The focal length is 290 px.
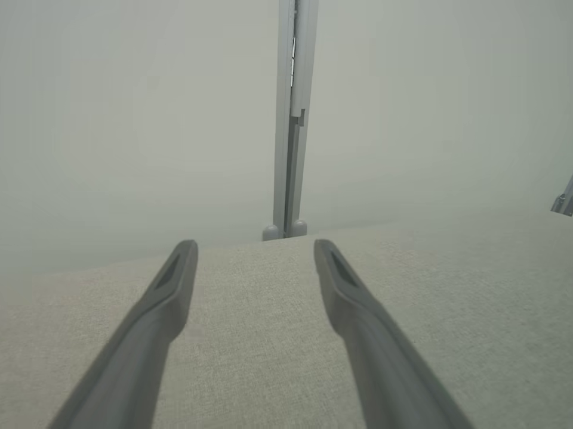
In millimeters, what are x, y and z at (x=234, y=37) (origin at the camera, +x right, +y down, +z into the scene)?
(-92, -317, 524)

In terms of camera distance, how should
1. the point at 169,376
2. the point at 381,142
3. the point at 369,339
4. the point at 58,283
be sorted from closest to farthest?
the point at 369,339
the point at 169,376
the point at 58,283
the point at 381,142

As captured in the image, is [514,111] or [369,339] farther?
[514,111]

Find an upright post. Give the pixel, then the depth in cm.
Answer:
[295, 119], 63.8 cm

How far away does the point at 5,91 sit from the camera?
430 millimetres

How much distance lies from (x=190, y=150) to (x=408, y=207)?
0.598m

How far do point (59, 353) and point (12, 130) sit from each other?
0.452m

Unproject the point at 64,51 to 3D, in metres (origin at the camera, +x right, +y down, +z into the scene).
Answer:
(-0.357, -0.265, 0.440)

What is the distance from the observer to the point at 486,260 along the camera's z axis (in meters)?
0.369

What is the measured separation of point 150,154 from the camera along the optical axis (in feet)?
1.796

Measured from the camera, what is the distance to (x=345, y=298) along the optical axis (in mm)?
78

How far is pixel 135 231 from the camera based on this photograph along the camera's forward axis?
0.595m

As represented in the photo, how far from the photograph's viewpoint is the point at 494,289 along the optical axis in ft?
1.020

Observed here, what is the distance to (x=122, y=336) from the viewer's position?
6.3cm

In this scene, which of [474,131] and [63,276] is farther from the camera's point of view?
[474,131]

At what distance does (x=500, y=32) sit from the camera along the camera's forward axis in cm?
70.5

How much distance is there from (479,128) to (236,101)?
64.4cm
